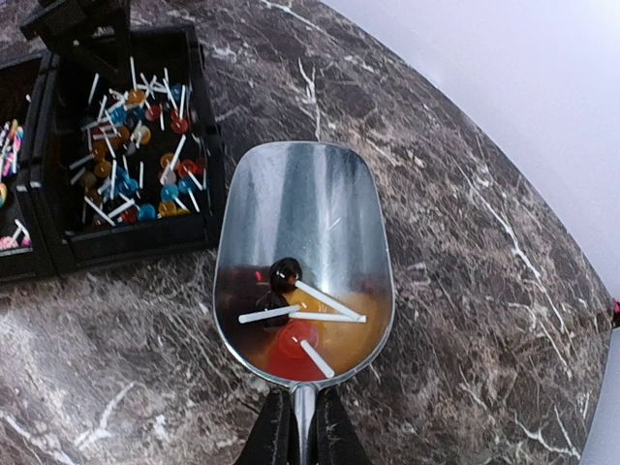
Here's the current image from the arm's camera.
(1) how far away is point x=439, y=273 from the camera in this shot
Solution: approximately 30.6 cm
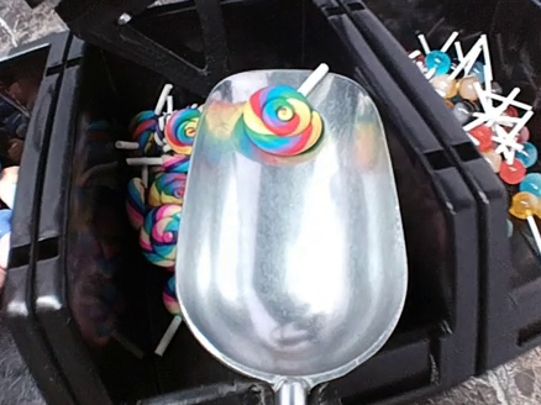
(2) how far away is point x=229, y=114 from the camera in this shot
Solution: approximately 13.7 cm
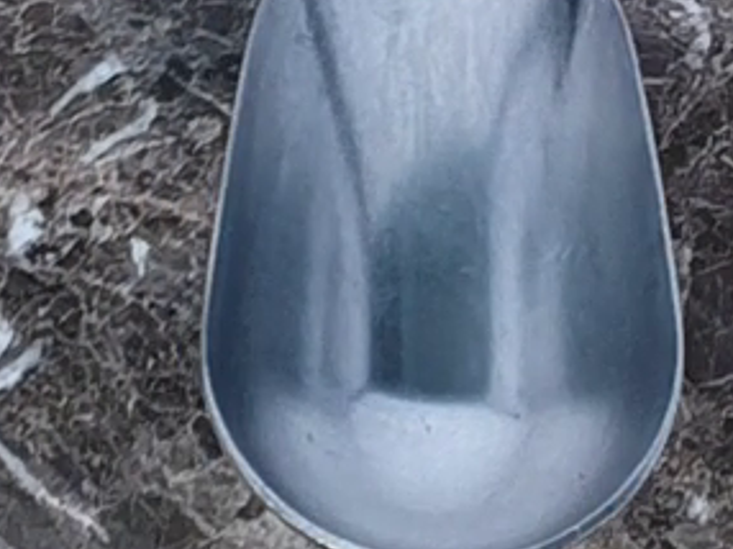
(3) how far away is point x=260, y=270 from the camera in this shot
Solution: approximately 11.7 cm
